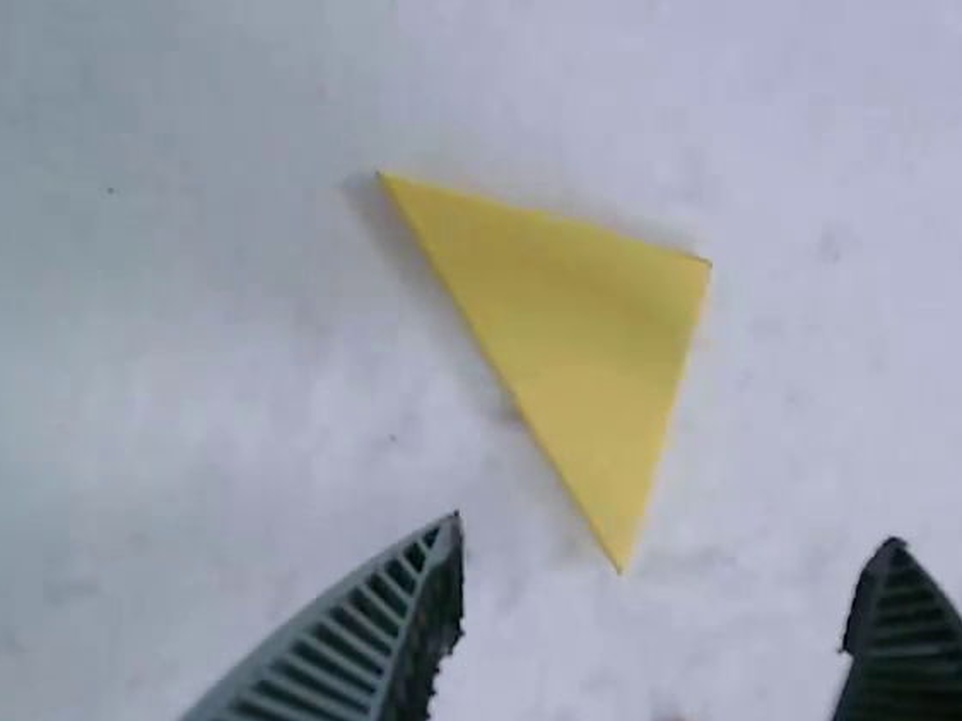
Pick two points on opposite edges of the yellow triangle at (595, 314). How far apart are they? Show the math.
Actual size ≈ 4.8 cm
Edges: (497, 375), (692, 255)
Size in pixels = √((692 - 497)² + (375 - 255)²) = 229 px
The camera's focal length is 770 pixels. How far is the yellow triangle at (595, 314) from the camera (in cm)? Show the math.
Depth = focal length × actual size / size in pixels = 770 × 4.8 / 229 = 16.1 cm
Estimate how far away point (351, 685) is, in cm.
9.0
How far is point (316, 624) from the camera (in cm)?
9.5
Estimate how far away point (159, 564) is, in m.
0.164
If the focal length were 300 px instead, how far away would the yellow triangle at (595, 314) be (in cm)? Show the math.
Depth = focal length × actual size / size in pixels = 300 × 4.8 / 229 = 6.3 cm
